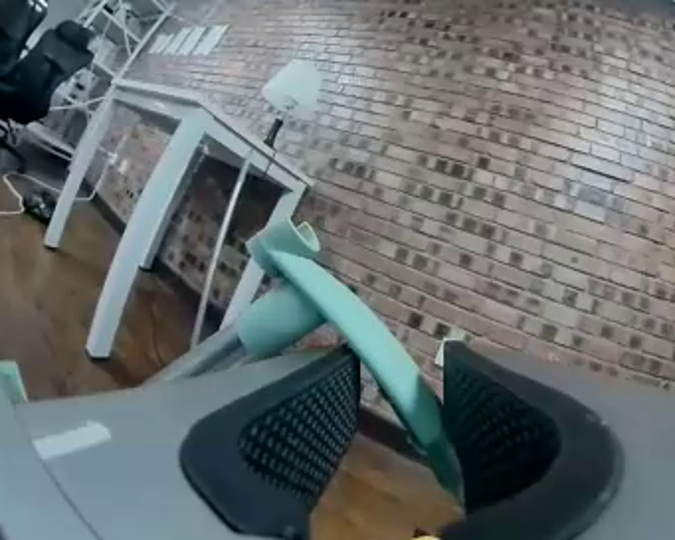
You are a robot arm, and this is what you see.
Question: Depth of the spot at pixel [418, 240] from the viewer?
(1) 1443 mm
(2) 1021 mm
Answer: (2) 1021 mm

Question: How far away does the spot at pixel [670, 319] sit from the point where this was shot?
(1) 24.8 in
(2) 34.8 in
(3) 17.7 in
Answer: (1) 24.8 in

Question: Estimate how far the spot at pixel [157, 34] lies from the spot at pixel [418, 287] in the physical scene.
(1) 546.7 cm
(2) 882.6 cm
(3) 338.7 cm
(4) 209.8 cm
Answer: (3) 338.7 cm

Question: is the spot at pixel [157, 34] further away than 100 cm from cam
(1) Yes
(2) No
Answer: (1) Yes

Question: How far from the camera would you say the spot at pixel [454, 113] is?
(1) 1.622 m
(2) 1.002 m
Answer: (2) 1.002 m

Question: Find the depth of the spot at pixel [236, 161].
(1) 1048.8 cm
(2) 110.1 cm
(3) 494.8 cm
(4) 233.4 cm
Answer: (2) 110.1 cm

